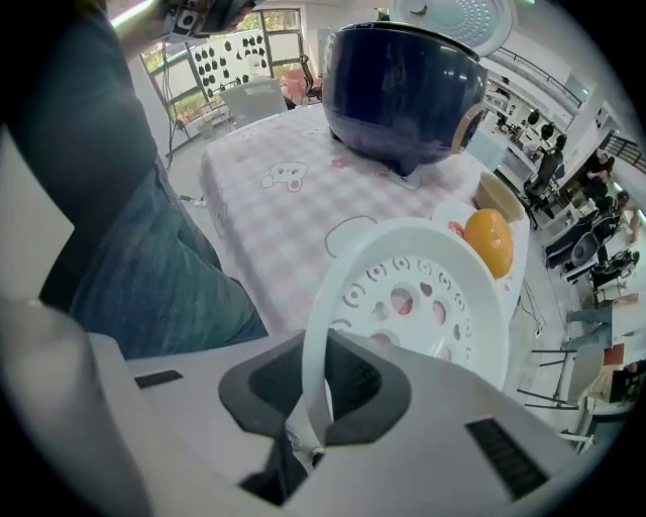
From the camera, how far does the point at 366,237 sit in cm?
12.4

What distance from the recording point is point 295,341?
0.087 m

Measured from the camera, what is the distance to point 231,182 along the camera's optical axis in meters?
0.261

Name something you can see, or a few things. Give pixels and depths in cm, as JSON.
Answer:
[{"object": "tray", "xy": [424, 298], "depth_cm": 13.9}]

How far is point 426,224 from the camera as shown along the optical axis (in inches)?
5.39

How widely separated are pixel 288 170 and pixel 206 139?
145.18 inches

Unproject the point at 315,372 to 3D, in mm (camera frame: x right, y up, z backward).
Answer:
(-4, -80, -90)

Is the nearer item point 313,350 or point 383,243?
point 313,350

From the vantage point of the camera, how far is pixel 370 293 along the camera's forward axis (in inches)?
5.32

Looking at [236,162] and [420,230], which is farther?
[236,162]

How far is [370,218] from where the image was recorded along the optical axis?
208 millimetres

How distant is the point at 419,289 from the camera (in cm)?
14.1

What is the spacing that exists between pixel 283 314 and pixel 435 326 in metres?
0.167

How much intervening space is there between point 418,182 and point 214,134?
12.798 ft

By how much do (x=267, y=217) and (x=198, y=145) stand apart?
365.5 cm

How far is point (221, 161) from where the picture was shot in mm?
305

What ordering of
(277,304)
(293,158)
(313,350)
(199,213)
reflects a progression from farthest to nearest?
(199,213) → (293,158) → (277,304) → (313,350)

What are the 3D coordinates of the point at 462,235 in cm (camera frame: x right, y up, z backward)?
(21.0, 3.0, -17.8)
